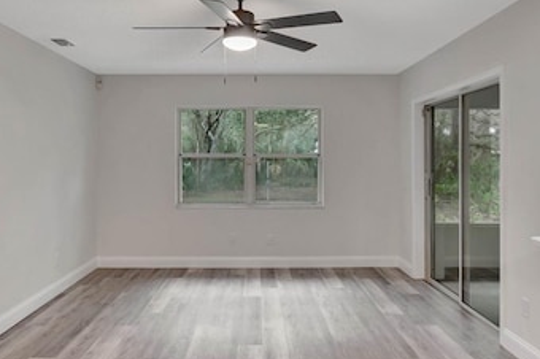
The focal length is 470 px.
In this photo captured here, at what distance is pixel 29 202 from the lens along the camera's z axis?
171 inches

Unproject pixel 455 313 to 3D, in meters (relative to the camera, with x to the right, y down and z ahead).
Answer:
(1.70, 1.22, 4.51)

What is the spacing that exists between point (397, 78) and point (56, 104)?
422 cm

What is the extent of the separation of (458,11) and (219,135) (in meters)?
3.53

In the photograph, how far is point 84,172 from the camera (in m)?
5.74

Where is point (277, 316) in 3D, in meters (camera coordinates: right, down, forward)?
(0.06, 1.23, 4.36)

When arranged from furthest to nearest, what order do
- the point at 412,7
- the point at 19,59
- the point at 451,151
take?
the point at 451,151, the point at 19,59, the point at 412,7

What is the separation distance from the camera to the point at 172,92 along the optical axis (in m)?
6.17

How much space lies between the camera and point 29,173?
4340mm

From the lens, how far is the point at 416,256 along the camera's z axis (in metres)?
5.81

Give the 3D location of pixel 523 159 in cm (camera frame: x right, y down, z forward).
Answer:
(178, -15, 339)

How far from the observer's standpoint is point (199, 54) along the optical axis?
492cm

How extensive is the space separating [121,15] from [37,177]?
1915mm

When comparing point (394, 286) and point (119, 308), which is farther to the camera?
point (394, 286)

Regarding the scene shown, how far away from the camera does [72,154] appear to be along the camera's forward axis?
5.34 m

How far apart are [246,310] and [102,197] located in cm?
278

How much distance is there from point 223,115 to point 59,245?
2587 millimetres

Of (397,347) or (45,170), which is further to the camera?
(45,170)

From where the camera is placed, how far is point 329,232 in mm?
6340

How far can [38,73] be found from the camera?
446 centimetres

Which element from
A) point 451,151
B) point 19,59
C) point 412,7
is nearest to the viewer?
point 412,7

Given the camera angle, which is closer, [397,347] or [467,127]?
[397,347]

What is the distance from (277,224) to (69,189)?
8.62 feet
